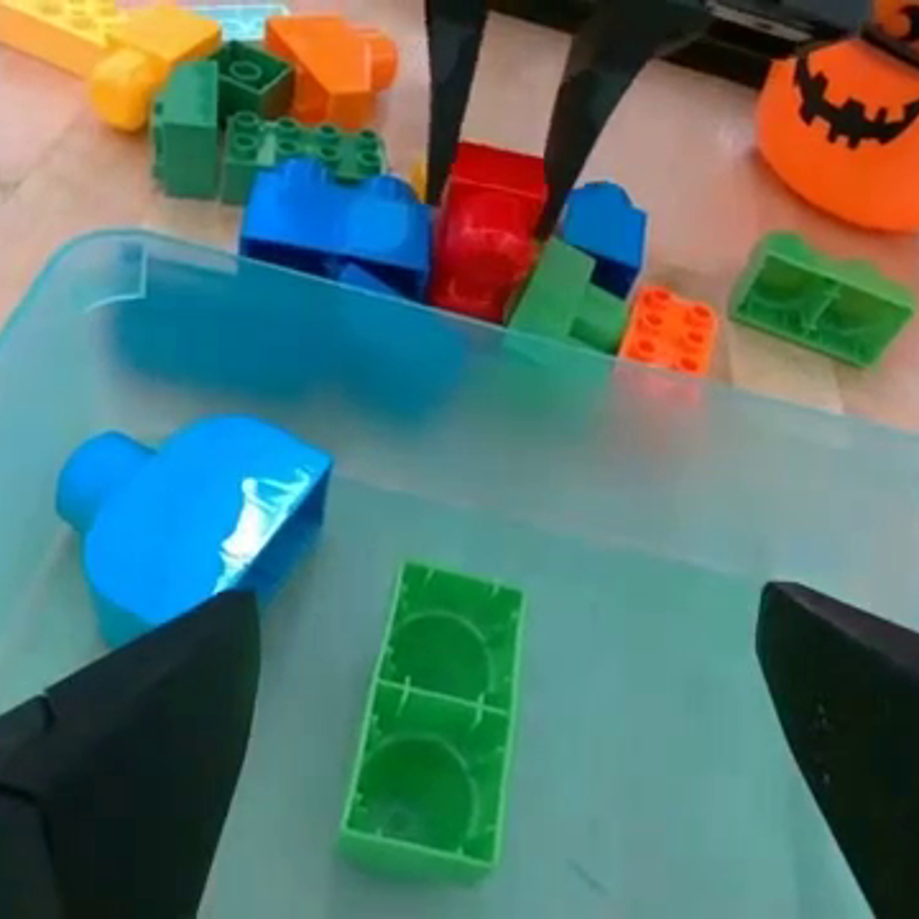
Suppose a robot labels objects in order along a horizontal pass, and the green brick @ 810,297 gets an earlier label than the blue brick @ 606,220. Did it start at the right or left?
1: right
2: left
1: right
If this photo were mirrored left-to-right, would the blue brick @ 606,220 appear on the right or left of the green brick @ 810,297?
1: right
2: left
1: right
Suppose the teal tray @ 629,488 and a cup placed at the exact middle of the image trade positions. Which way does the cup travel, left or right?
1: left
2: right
2: right
